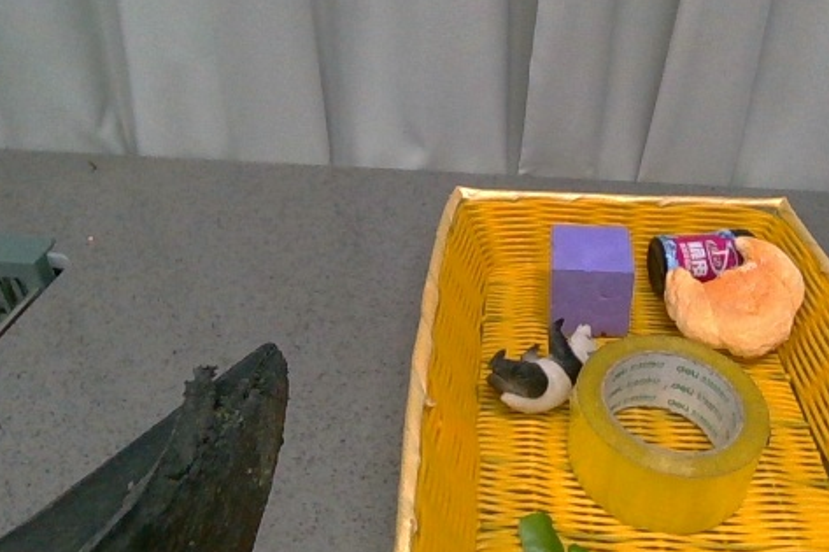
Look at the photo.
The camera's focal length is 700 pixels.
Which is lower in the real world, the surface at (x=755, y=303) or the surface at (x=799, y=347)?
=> The surface at (x=799, y=347).
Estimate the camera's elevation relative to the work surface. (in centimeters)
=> Around 34.4cm.
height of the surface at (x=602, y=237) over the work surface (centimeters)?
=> Around 6.8cm.
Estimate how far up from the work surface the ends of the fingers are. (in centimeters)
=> Around 27.4cm.
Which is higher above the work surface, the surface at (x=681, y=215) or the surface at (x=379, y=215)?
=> The surface at (x=681, y=215).
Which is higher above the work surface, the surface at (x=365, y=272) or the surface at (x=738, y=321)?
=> The surface at (x=738, y=321).
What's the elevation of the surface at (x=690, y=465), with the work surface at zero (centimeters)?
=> Around 5.4cm.
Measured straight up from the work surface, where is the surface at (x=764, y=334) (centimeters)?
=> Around 4.2cm.
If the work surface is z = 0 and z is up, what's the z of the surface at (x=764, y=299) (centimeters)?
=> Around 5.9cm.
